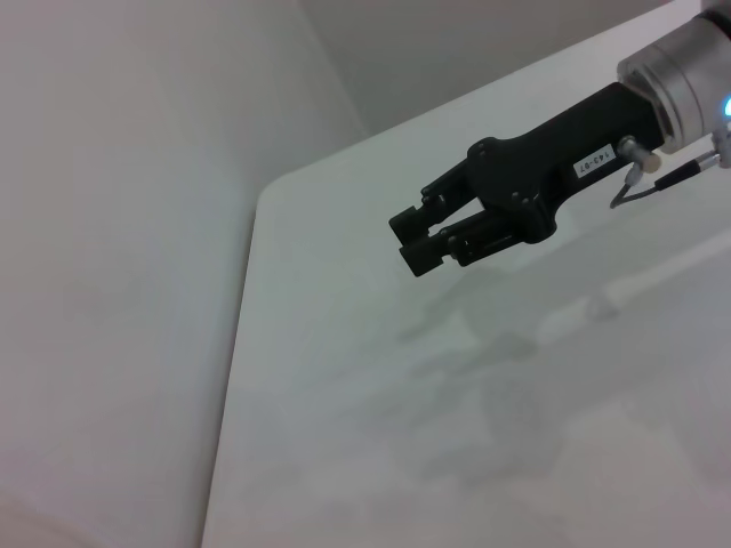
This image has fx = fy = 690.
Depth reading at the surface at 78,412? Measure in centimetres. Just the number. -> 38.9
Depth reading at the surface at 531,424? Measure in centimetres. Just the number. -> 37.4
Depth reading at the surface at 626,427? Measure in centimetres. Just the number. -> 35.0
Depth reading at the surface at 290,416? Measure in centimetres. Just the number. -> 45.5
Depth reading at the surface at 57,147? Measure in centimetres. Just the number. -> 43.7
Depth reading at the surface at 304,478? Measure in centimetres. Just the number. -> 41.6
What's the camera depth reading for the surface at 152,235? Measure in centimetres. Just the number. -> 50.1
